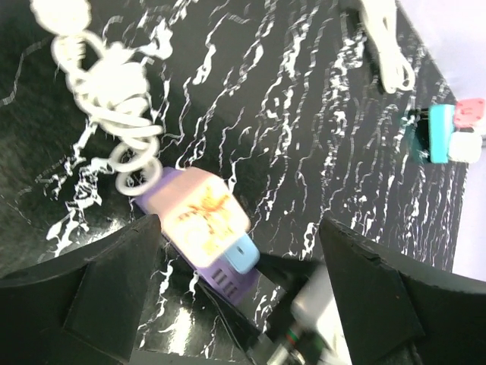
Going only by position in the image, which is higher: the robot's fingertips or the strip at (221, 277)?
the robot's fingertips
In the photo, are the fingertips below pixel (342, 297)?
no
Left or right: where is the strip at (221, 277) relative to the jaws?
left
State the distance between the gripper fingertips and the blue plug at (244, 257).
roughly 12.8 cm
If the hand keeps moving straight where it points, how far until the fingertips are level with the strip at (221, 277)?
roughly 4.4 cm
